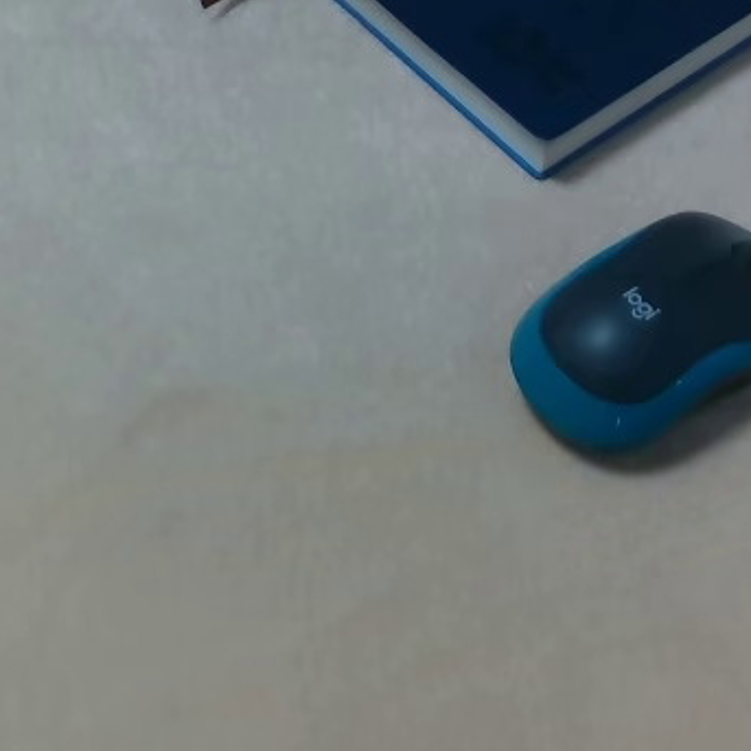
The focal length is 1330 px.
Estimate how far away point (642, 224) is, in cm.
43.7
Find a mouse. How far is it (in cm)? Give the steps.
Position in the image: (666, 331)
Opposite edges: (611, 248), (704, 407)
Size in the image = √((704 - 611)² + (407 - 248)²) = 184 px
Real size ≈ 5.4 cm
Depth = focal length × real size / size in the image = 1330 × 5.4 / 184 = 39.0 cm
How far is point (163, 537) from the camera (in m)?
0.38
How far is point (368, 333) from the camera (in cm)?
41.8
